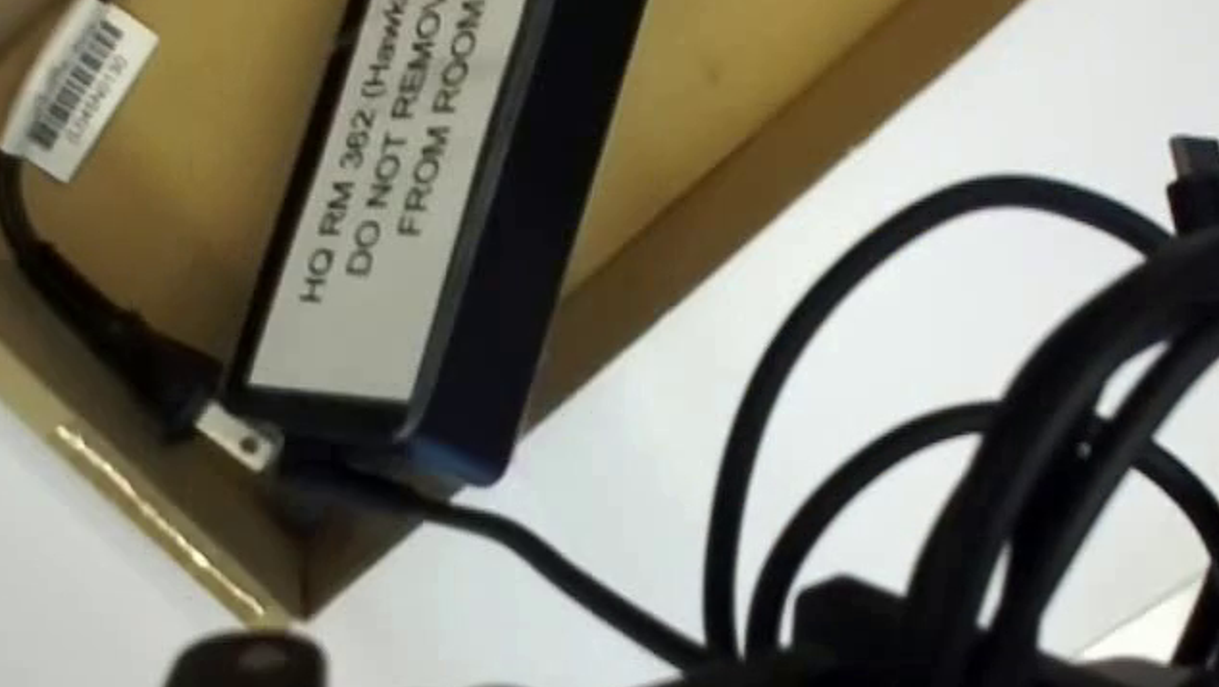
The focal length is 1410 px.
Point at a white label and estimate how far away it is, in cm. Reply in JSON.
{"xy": [99, 49], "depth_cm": 31.2}
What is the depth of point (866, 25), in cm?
35.7
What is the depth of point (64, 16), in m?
0.309
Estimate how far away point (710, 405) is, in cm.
37.3
